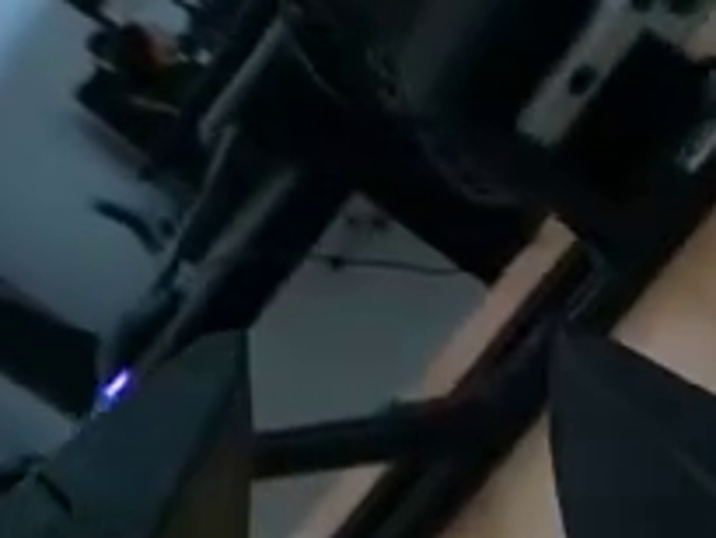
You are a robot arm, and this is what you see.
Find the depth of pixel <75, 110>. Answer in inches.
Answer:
170.2 in
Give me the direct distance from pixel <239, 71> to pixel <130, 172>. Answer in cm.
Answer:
355.1 cm
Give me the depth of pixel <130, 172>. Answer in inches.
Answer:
172.6 in
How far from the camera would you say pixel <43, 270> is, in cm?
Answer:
436.7 cm
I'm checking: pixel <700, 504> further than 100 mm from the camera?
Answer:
No
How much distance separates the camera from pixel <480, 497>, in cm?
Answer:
60.2 cm
